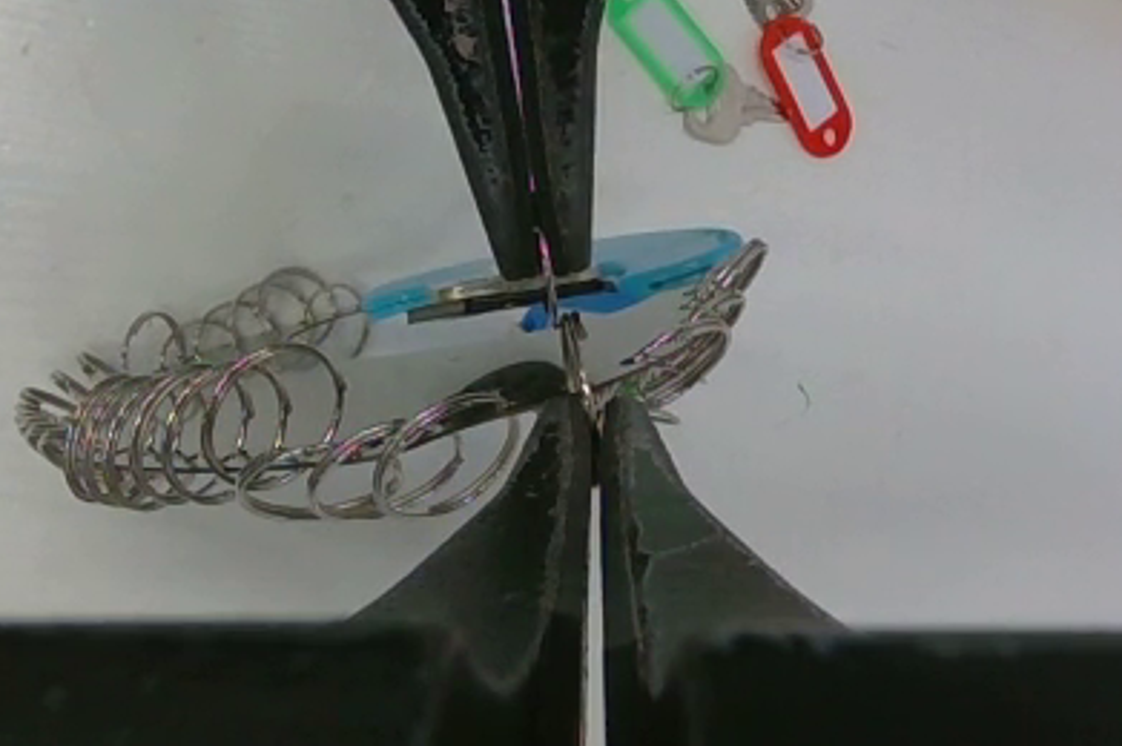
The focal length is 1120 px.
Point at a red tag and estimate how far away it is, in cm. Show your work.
Position in the image: (796, 61)
Edges: (779, 18), (833, 154)
Size in the image = sqrt((833 - 779)**2 + (154 - 18)**2) = 146 px
True size ~ 4.7 cm
Distance from the camera = focal length * true size / size in the image = 1120 * 4.7 / 146 = 36.1 cm
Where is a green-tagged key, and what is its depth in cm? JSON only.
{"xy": [649, 18], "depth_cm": 34.0}
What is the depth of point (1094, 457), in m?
0.420
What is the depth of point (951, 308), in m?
0.391
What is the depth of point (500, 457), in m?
0.321
